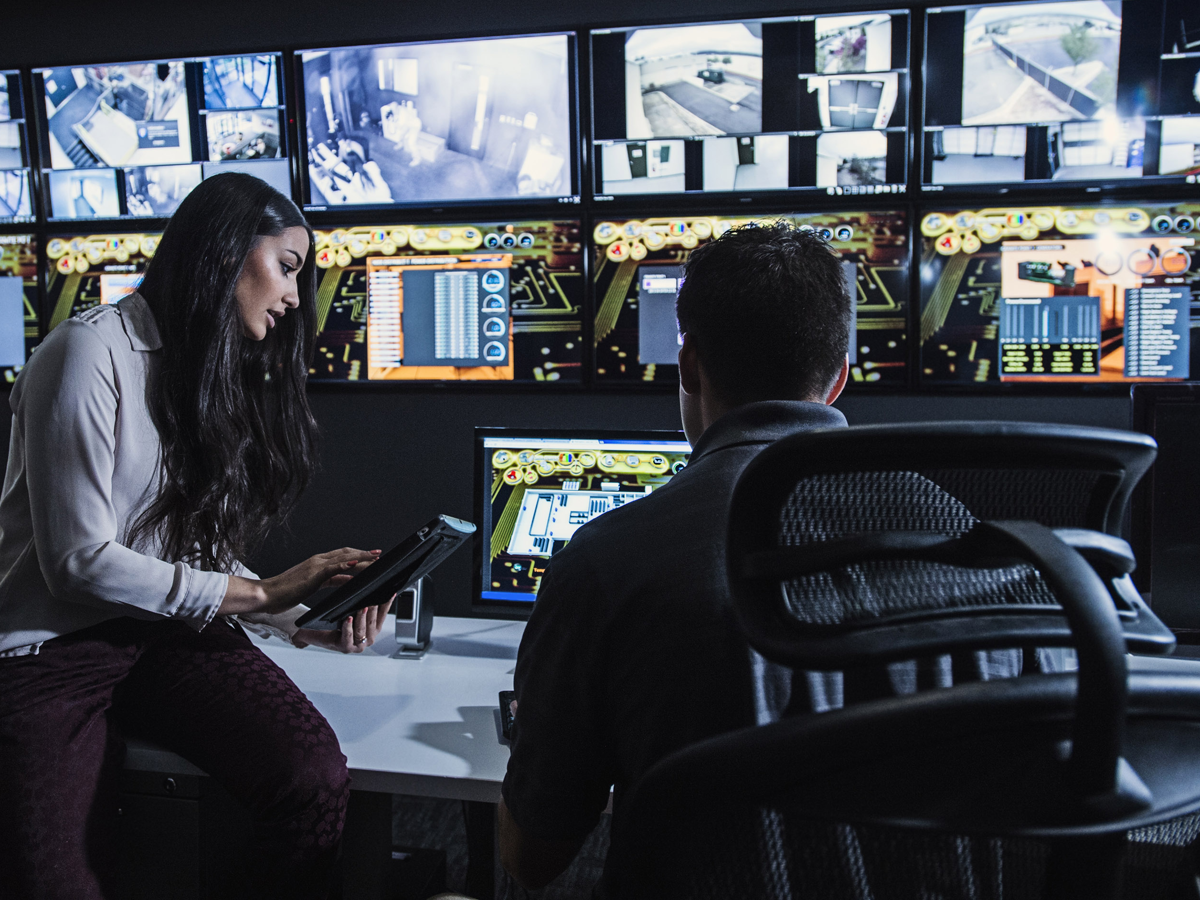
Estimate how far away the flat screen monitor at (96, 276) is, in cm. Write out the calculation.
Opposite edges: (46, 247), (157, 247)
Actual size ≈ 32.0 cm
Size in pixels = 157 - 46 = 111 px
Focal length ≈ 870 px
Distance = focal length × actual size / size in pixels = 870 × 32.0 / 111 = 250.8 cm
